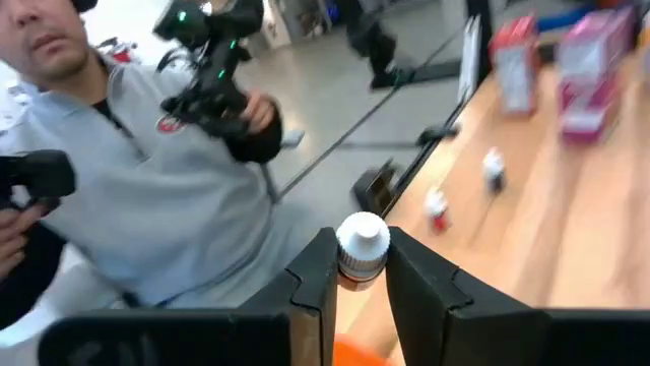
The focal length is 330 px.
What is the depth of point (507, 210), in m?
0.342
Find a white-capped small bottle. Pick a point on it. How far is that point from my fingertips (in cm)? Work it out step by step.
Where the fingertips would meet: at (357, 240), depth ≈ 10.9 cm
White-capped small bottle: at (362, 232), depth ≈ 9.4 cm
Forward = object depth − fingertip depth = 9.4 − 10.9 = -1.5 cm
Right of the fingertips ≈ 0.0 cm
Down from the fingertips ≈ -0.5 cm
Straight-line distance = √(forward² + right² + down²) = √((-1.5)² + 0.0² + (-0.5)²) = 1.6 cm
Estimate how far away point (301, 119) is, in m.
3.704
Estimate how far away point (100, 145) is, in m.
0.624
